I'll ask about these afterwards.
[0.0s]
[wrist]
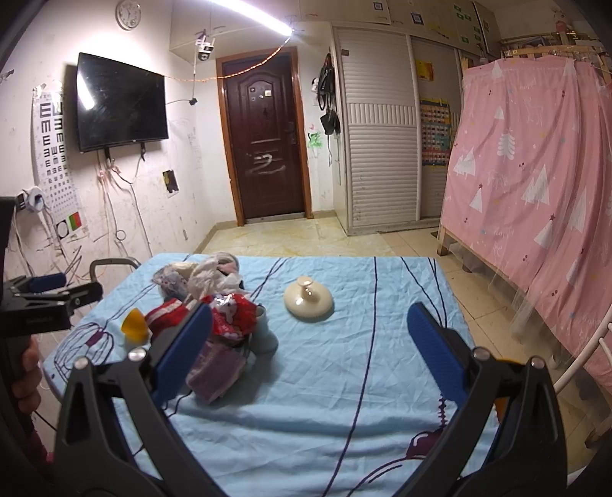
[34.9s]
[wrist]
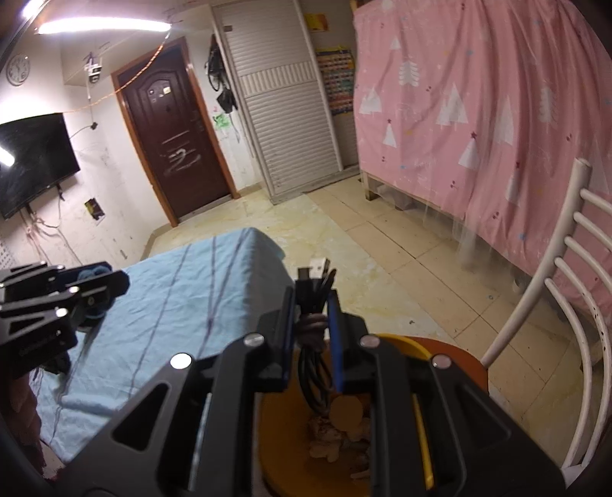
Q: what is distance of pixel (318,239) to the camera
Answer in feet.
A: 5.2 ft
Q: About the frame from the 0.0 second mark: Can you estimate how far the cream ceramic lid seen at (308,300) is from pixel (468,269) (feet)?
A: 5.5 ft
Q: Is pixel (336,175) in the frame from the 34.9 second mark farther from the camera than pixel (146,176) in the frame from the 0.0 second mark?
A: yes
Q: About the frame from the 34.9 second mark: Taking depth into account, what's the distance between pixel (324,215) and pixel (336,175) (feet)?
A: 2.0 ft
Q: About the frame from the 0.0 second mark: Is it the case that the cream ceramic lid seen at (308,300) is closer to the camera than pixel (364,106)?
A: yes
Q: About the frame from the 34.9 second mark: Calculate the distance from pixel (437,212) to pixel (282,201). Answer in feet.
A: 4.7 ft
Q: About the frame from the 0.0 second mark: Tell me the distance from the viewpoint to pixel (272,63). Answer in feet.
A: 6.8 ft
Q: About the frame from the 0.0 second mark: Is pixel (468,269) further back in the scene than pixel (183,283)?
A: yes
